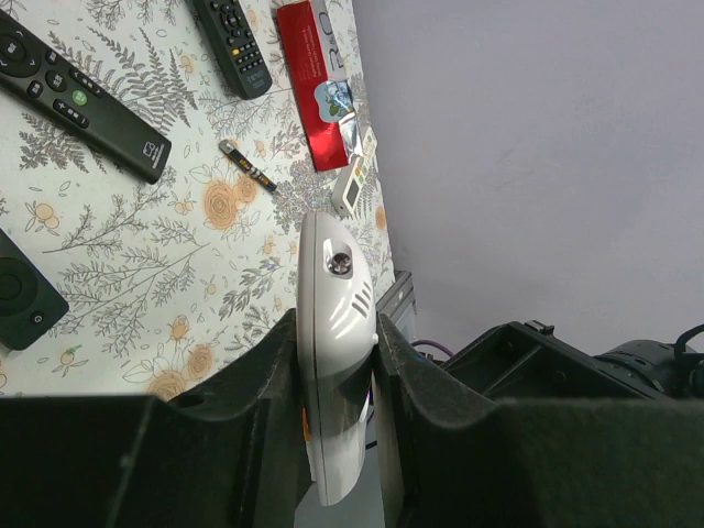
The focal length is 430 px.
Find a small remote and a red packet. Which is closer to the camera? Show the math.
Small remote: at (226, 26), depth ~ 36.9 cm
Red packet: at (319, 77), depth ~ 48.4 cm
Compare the depths: 36.9 < 48.4
Closer: small remote
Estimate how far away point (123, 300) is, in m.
0.310
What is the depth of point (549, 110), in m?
0.615
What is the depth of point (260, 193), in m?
0.446
